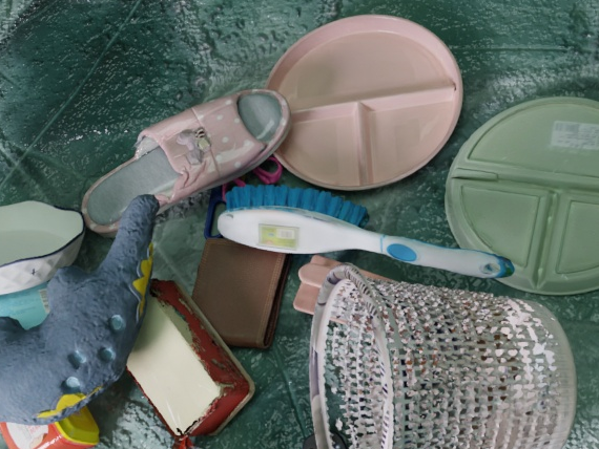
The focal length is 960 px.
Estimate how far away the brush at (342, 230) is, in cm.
100.2
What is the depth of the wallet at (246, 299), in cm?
105.8
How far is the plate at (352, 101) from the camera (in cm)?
109.9
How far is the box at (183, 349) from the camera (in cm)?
101.0
